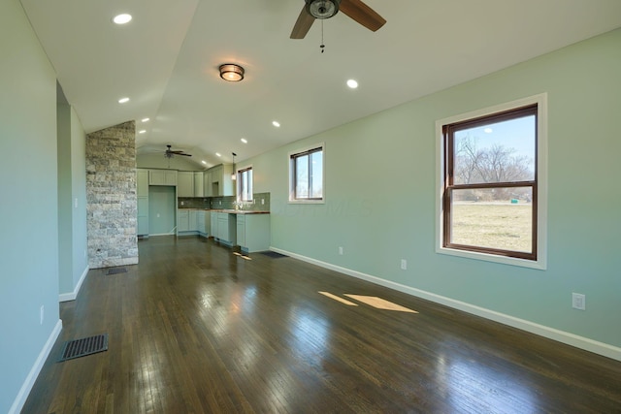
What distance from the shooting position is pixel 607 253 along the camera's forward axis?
2277mm

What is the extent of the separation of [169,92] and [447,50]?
13.3 ft

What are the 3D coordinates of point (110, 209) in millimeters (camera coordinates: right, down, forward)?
(-3671, 53, 5391)

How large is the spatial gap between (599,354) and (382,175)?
2716mm

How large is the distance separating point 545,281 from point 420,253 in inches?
49.7

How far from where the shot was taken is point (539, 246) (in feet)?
8.56

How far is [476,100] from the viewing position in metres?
3.06

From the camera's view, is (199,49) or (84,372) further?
(199,49)

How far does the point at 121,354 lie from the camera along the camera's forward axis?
7.67ft

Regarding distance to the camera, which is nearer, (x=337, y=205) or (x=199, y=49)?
(x=199, y=49)

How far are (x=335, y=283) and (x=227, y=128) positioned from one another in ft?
14.5

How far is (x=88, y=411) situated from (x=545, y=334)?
3437mm

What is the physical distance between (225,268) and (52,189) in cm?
320

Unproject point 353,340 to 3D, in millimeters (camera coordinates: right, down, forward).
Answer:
(373, 1157, 2543)

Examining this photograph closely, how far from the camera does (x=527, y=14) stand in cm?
230

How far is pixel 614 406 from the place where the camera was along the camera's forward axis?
1.72m

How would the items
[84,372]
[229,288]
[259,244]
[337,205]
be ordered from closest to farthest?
[84,372] < [229,288] < [337,205] < [259,244]

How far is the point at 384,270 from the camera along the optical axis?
4113 mm

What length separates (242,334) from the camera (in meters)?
2.68

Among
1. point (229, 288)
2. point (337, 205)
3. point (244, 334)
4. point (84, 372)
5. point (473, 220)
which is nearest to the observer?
point (84, 372)

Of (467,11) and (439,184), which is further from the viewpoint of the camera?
(439,184)

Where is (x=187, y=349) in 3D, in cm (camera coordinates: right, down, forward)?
(-100, 117, 240)

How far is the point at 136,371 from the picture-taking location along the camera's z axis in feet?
6.86
